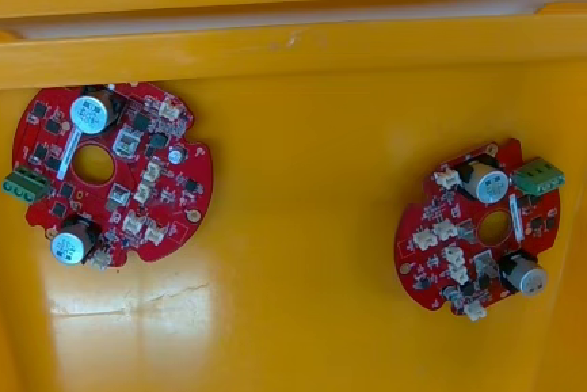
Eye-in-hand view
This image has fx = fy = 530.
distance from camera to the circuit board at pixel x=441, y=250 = 25.8 cm
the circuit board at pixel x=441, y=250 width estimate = 8.6 cm
